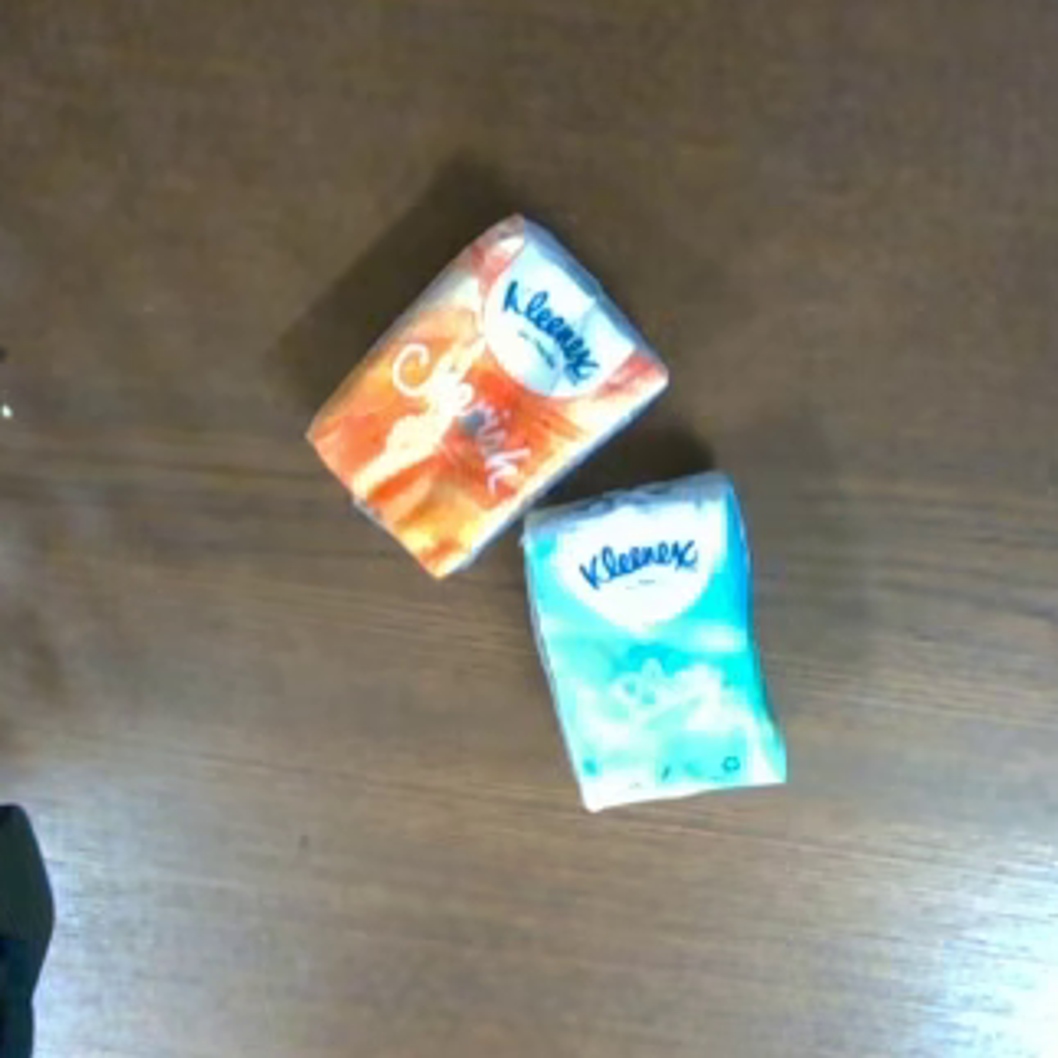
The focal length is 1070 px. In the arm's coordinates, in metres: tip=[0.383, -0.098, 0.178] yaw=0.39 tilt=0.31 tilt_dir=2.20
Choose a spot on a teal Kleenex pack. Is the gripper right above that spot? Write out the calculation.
Teal Kleenex pack: at (637, 558)
Going straight down, the gripper lands at: (627, 522)
Offset right in the picture ≈ 0.002 m
Offset up in the picture ≈ -0.008 m
Picture right, in the arm's axes = (cos(yaw), sin(yaw)) = (cos(0.39), sin(0.39)) = (0.925, 0.380)
Picture up, in the arm's axes = (-sin(yaw), cos(yaw)) = (-0.380, 0.925)
Move = offset right × picture right + offset up × picture up = 0.002 × (0.925, 0.380) + (-0.008) × (-0.380, 0.925) = (0.005, -0.007) m
New position = tip + move = (0.383, -0.098) + (0.005, -0.007) = (0.388, -0.105) m
Distance to move = √(0.005² + (-0.007)²) = 0.009 m
Lined up (within 0.02 m)? 0.009 < 0.02, so yes
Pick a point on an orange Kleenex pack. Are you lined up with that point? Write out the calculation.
Orange Kleenex pack: at (506, 378)
Going straight down, the gripper lands at: (627, 522)
Offset right in the picture ≈ -0.029 m
Offset up in the picture ≈ 0.034 m
Picture right, in the arm's axes = (cos(yaw), sin(yaw)) = (cos(0.39), sin(0.39)) = (0.925, 0.380)
Picture up, in the arm's axes = (-sin(yaw), cos(yaw)) = (-0.380, 0.925)
Move = offset right × picture right + offset up × picture up = -0.029 × (0.925, 0.380) + 0.034 × (-0.380, 0.925) = (-0.040, 0.020) m
New position = tip + move = (0.383, -0.098) + (-0.040, 0.020) = (0.343, -0.078) m
Distance to move = √((-0.040)² + 0.020²) = 0.045 m
Lined up (within 0.02 m)? 0.045 ≥ 0.02, so no
